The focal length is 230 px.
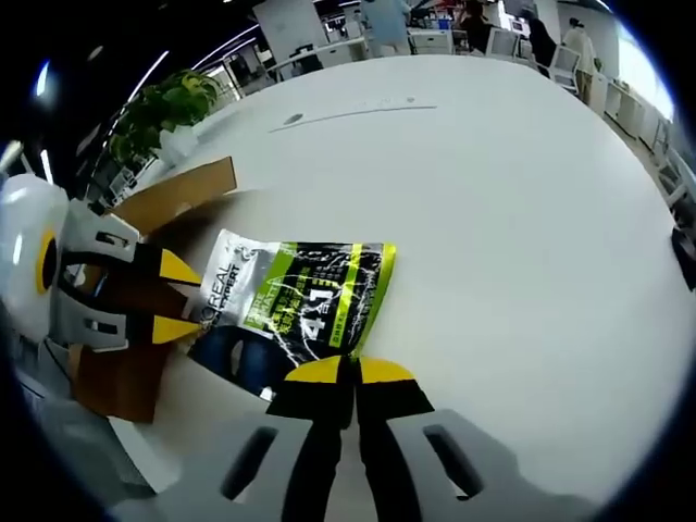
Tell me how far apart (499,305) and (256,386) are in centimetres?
16.3

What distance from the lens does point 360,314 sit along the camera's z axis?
136mm

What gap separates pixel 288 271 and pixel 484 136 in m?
0.255

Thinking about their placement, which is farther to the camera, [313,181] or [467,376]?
[313,181]

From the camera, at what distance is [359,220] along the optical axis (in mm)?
181

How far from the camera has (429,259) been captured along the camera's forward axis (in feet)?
0.479

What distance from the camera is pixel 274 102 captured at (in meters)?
0.512

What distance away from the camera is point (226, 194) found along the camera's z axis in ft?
0.896

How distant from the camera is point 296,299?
15.3 centimetres

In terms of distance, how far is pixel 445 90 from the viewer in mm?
302

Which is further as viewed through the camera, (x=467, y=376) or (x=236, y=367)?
(x=236, y=367)

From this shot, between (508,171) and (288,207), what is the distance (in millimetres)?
218

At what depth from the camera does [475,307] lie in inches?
4.74

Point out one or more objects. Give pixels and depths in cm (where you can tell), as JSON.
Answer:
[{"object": "tabletop", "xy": [489, 218], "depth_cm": 14.9}, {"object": "cardboard shoe box", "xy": [162, 207], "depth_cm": 15.0}, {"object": "potted plant", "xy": [162, 109]}]

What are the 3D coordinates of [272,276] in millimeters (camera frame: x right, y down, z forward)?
(-59, 15, 170)

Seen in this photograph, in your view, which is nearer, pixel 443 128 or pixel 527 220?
pixel 527 220

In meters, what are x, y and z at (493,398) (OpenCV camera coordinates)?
(0.079, 0.077, 0.089)

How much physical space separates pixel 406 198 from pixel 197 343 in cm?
21.6
